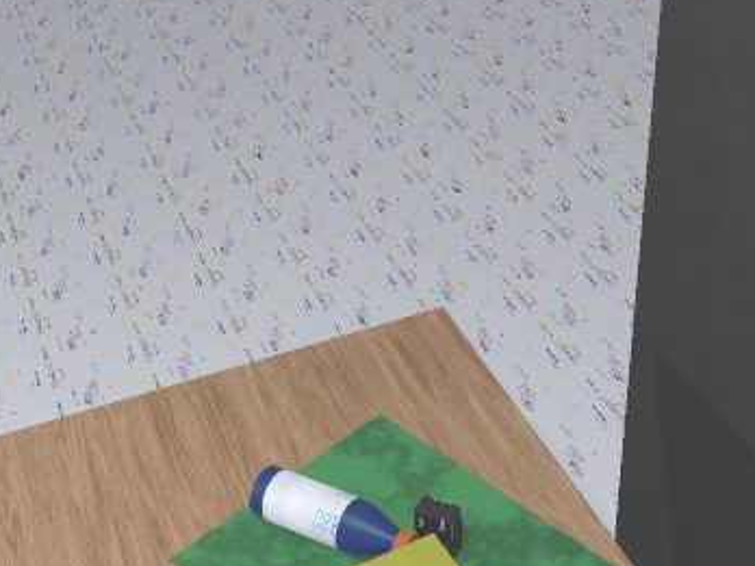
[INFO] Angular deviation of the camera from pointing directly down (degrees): 55
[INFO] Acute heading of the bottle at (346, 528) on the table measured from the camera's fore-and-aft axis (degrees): 56
